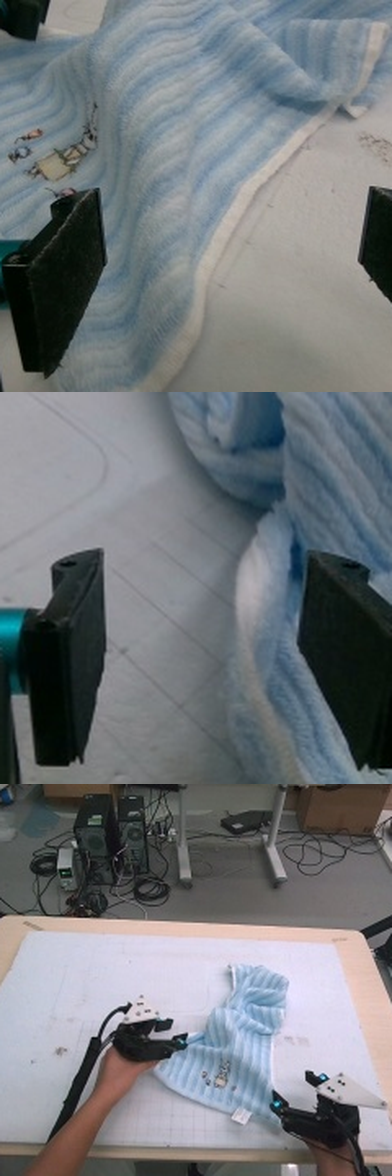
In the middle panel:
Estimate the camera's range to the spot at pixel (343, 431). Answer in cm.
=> 15.5 cm
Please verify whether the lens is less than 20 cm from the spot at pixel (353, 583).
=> yep
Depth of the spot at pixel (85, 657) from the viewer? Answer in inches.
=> 3.2 in
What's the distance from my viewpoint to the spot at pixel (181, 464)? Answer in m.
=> 0.199 m
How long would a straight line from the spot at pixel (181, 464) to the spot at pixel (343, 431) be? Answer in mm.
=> 70 mm
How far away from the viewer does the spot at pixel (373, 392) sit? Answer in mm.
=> 153 mm
